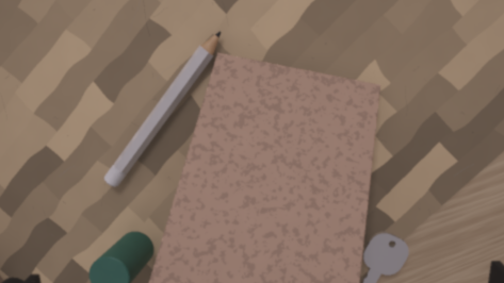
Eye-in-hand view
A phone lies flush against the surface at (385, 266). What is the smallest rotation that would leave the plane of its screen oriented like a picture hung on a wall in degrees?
90
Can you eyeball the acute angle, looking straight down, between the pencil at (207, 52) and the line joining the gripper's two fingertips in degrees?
50
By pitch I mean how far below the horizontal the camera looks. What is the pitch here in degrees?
81
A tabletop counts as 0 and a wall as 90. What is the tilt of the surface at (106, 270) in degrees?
0
